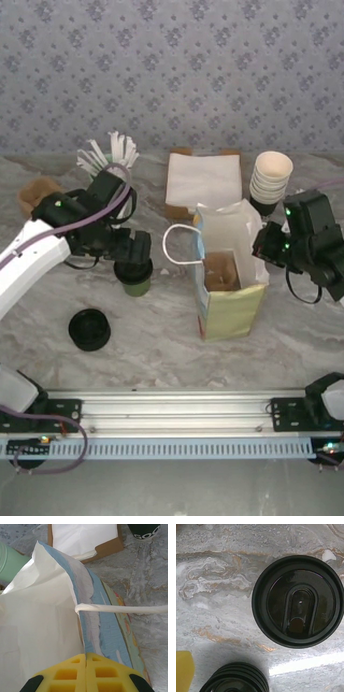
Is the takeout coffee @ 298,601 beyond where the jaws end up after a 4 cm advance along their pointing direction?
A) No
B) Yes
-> B)
